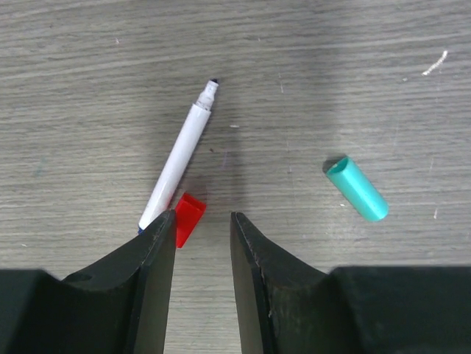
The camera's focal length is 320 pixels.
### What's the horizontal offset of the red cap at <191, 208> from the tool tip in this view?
left by 5 mm

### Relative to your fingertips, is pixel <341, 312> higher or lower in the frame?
lower

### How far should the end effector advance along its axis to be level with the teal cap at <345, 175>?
9 mm

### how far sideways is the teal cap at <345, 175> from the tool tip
right by 63 mm

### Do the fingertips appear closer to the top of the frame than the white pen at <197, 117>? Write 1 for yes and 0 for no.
0

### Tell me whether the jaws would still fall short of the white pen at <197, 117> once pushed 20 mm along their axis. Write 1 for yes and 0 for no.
1

